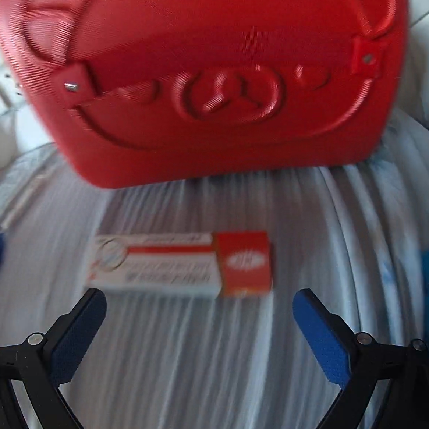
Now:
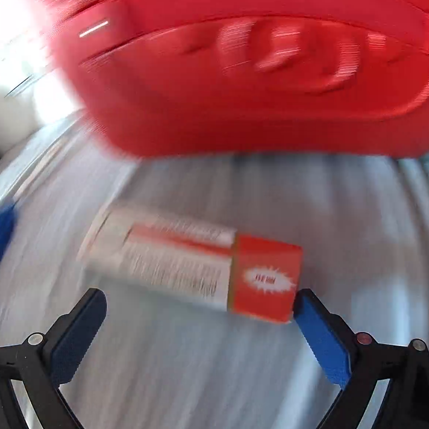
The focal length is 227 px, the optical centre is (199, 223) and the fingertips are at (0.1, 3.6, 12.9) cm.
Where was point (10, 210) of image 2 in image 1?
out of view
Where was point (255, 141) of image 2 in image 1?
[209, 166]
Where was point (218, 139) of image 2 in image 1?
[179, 167]
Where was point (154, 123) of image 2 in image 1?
[123, 159]
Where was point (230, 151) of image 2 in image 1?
[190, 176]
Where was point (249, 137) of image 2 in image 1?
[204, 163]
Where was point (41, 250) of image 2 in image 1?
[32, 269]
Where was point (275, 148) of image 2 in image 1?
[226, 170]
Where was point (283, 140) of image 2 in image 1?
[232, 162]
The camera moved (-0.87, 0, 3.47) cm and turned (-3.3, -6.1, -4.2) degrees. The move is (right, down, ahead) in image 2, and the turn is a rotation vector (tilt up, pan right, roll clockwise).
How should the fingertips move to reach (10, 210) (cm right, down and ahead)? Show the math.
In image 1: out of view, so can't triangulate
Depth ≈ 21.4 cm
Right of the camera ≈ -24.1 cm
Down from the camera ≈ -1.6 cm
Offset = (right, down, depth) − fingertips = (-24.1, -1.6, 21.4) − (0.1, 3.6, 12.9) = (-24.2, -5.2, 8.5) cm
Between the fingers? no
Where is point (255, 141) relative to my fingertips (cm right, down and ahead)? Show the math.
In image 1: (209, 166)
Lens distortion: too large to triangulate
Depth ≈ 14.9 cm
Right of the camera ≈ 3.9 cm
Down from the camera ≈ -5.8 cm
Offset = (right, down, depth) − fingertips = (3.9, -5.8, 14.9) − (0.1, 3.6, 12.9) = (3.8, -9.4, 2.0) cm
Between the fingers? no
